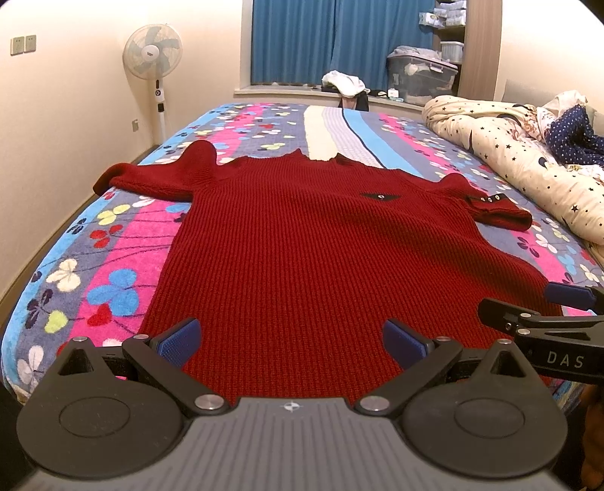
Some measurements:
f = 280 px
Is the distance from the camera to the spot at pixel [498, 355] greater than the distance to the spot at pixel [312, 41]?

no

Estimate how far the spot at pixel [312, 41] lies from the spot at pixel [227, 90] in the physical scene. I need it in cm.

107 cm

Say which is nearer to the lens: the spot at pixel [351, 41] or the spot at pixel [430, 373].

the spot at pixel [430, 373]

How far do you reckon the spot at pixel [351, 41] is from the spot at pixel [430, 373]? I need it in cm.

302 cm

